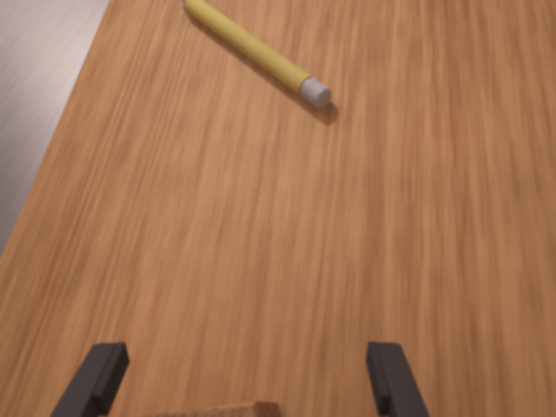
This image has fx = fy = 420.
The pen near [261, 53] appears at a camera distance of 19.7 centimeters.
The Euclidean distance from the spot at pixel [122, 151] to the pen near [261, 53] measures 8.1 centimeters.
Behind the spot at pixel [419, 366], at a greater camera distance, sits the spot at pixel [98, 174], by 6.4 centimeters.
